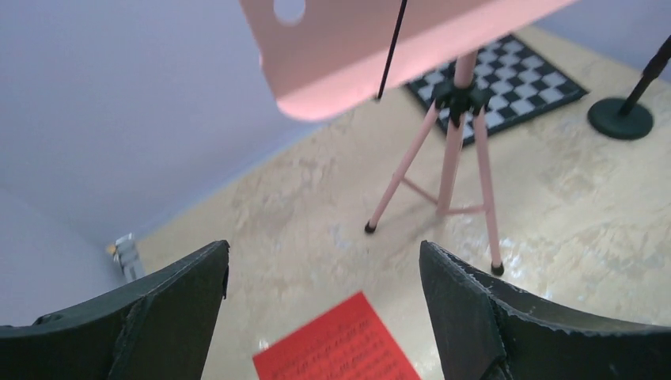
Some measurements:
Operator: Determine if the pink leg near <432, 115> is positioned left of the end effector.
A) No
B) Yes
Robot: A)
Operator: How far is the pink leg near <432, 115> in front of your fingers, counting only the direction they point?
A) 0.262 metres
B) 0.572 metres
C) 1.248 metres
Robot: A)
